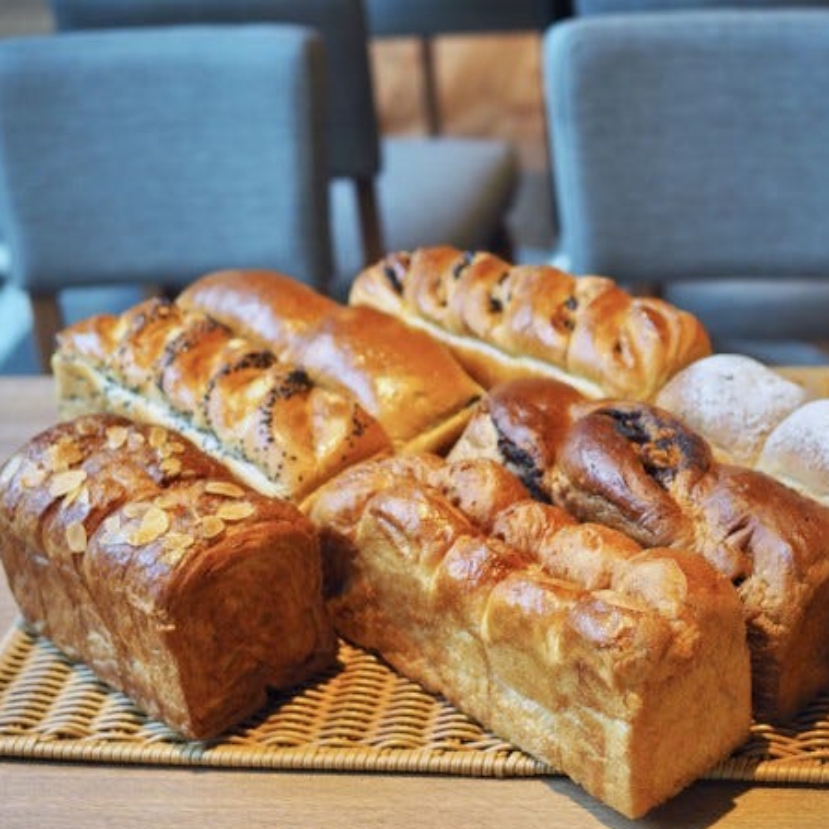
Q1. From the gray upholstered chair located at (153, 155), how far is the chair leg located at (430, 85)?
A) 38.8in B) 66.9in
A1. B) 66.9in

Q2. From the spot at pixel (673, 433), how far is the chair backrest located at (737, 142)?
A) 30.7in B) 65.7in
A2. A) 30.7in

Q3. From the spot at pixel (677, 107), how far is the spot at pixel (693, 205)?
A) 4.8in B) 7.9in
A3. A) 4.8in

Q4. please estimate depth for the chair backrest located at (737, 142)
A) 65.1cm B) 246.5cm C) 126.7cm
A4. B) 246.5cm

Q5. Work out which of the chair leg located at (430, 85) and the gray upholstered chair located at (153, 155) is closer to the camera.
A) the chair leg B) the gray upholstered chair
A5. B) the gray upholstered chair

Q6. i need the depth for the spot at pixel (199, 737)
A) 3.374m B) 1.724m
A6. B) 1.724m

